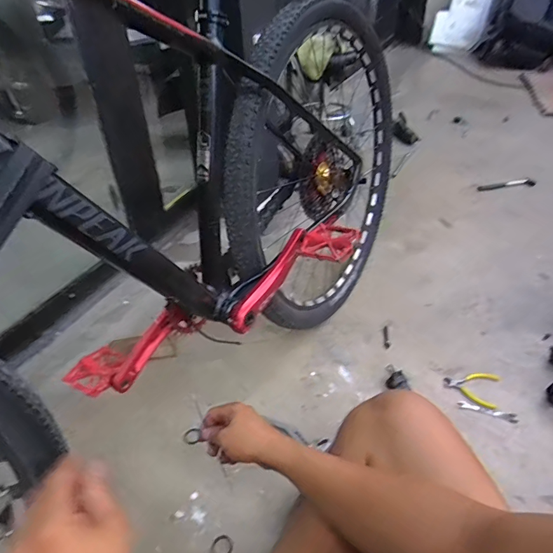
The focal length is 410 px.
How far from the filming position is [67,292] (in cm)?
110.0

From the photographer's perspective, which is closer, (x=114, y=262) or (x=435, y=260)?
(x=114, y=262)

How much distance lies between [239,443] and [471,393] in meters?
0.601

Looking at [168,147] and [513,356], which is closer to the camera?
[513,356]

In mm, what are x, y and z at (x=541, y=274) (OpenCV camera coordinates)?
(830, -5, 1293)

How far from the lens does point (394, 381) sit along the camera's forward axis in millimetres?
915

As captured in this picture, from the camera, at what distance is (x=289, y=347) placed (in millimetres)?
1037

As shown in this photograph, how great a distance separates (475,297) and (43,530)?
112.9 cm

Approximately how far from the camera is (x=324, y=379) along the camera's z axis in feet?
3.137

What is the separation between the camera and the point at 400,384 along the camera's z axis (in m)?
0.910

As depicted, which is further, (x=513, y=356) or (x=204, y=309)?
(x=513, y=356)

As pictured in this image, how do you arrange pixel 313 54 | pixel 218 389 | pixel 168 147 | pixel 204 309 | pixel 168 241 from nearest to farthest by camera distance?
pixel 204 309, pixel 218 389, pixel 168 241, pixel 168 147, pixel 313 54

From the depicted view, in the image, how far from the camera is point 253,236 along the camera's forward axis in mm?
714

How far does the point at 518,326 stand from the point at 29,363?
1.236 meters

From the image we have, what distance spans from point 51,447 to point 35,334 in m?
0.698

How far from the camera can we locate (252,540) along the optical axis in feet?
2.260

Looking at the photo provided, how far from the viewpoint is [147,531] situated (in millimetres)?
700

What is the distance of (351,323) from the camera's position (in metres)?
1.071

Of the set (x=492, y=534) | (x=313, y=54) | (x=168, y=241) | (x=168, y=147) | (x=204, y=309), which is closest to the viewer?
(x=492, y=534)

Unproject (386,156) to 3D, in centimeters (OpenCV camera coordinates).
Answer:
(32.0, -34.9, 120.6)

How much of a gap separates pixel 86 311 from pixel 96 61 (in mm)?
640

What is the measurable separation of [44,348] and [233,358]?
0.482m

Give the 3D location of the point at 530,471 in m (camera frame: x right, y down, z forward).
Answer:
(0.477, 0.367, 0.777)
